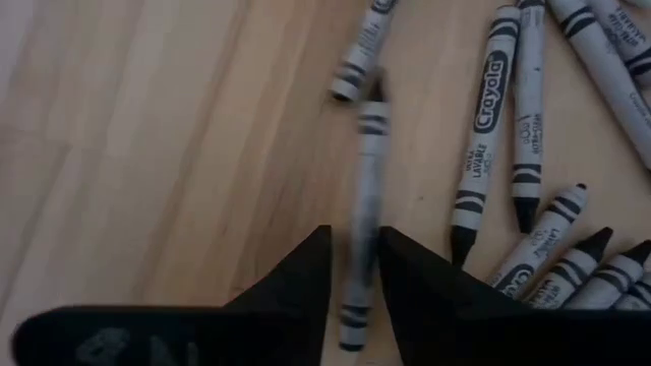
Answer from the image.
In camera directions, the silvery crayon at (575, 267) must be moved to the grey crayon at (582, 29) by 8 millimetres right, 77 millimetres up and 8 millimetres forward.
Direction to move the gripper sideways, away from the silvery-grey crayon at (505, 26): left.
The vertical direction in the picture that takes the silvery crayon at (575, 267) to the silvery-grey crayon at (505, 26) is up.
